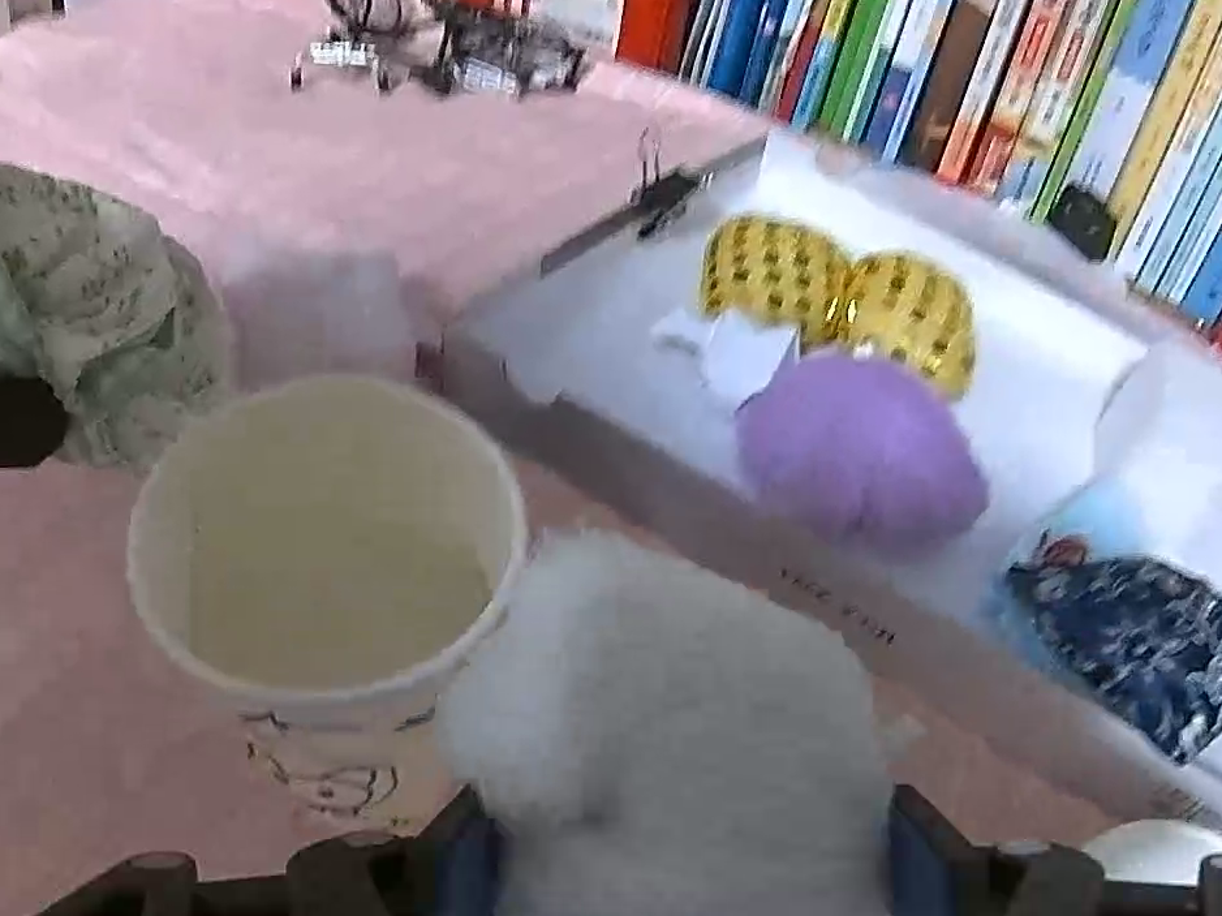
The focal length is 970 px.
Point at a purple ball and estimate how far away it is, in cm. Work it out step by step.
Pixel: (853, 448)
Edges: (802, 357), (907, 555)
Size in pixels = sqrt((907 - 802)^2 + (555 - 357)^2) = 224 px
Real size ≈ 7.2 cm
Distance from the camera = focal length * real size / size in pixels = 970 * 7.2 / 224 = 31.2 cm
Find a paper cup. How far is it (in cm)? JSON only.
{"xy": [326, 542], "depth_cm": 18.5}
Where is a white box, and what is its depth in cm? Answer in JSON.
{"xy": [1028, 418], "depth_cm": 36.9}
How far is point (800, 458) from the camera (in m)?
0.293
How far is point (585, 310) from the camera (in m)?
0.338
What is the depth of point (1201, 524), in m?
0.352
